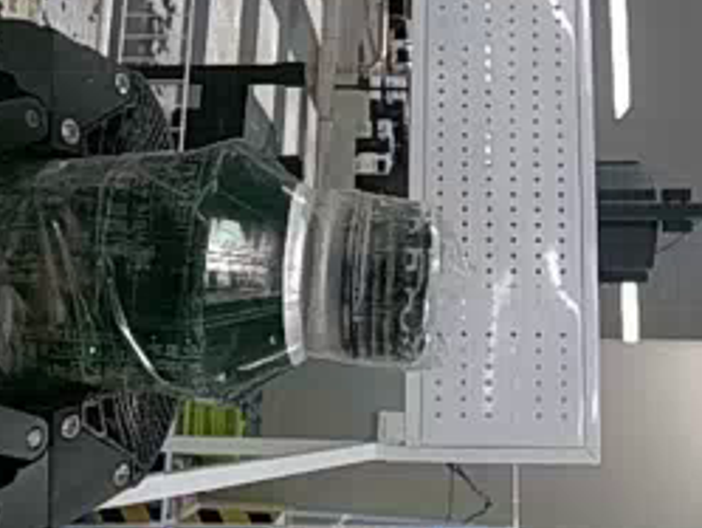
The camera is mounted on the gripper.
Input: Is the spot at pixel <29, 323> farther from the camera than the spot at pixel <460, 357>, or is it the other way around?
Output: It would be the spot at pixel <460, 357>.
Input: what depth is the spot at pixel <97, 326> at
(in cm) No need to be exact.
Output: It's 12 centimeters away.
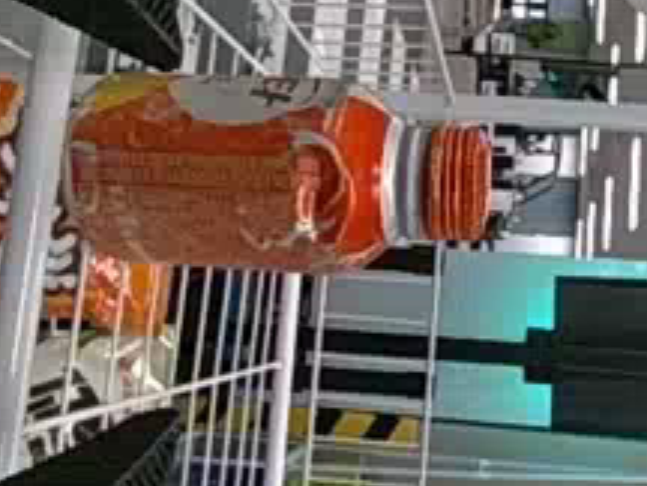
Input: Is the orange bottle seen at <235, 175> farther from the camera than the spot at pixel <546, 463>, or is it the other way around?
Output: It would be the spot at pixel <546, 463>.
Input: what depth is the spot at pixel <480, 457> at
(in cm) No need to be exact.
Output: It's 199 centimeters away.
